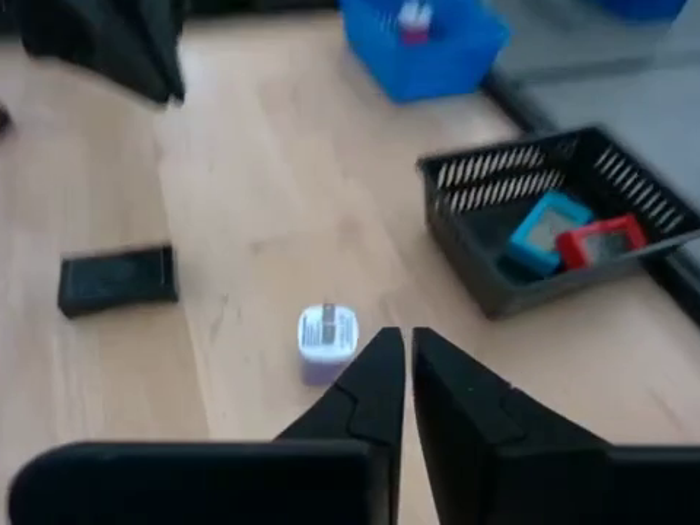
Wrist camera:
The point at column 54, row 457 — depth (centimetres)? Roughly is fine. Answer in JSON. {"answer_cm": 4}
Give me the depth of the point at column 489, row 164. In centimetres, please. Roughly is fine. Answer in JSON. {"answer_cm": 32}
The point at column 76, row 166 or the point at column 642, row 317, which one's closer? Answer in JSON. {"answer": "point at column 642, row 317"}
